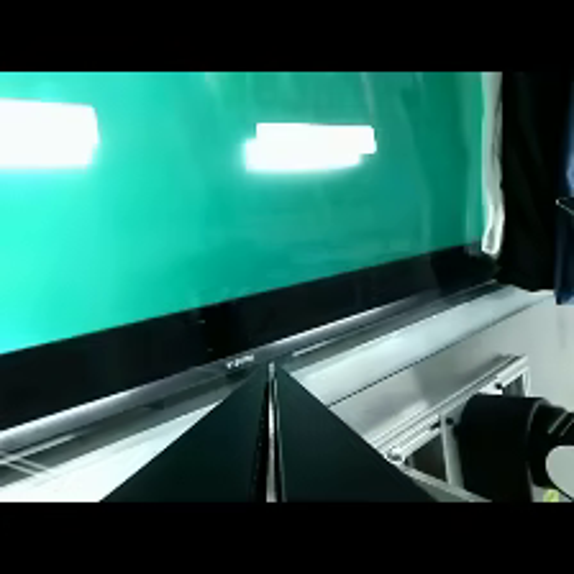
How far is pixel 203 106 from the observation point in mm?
469

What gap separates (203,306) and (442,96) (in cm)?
46.0

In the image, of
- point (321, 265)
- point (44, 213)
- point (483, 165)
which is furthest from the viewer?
point (483, 165)

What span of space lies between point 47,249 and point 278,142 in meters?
0.235

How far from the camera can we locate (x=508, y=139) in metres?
0.772

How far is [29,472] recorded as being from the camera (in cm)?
35.6

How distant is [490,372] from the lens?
0.757 meters

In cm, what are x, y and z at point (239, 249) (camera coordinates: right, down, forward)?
(-2.3, -3.8, 49.5)

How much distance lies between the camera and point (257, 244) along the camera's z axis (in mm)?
510

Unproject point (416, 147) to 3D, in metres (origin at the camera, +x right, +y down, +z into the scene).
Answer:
(0.170, -0.172, 0.703)

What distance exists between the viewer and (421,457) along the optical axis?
24.10 inches

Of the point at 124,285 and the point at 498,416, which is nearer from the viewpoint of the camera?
the point at 124,285

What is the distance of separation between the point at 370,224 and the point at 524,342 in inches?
14.49

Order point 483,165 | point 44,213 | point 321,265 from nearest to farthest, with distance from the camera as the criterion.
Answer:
point 44,213
point 321,265
point 483,165

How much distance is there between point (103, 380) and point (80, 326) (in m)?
0.038

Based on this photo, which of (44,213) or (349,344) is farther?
(349,344)

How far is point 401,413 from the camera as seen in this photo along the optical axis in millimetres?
618

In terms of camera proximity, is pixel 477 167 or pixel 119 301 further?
pixel 477 167

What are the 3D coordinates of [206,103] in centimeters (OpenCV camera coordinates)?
(-4.7, -14.9, 47.1)

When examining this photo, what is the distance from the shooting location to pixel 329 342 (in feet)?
1.844

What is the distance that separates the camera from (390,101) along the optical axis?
66.5 centimetres

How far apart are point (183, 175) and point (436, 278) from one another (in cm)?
38.4

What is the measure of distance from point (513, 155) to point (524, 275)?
15.3 centimetres
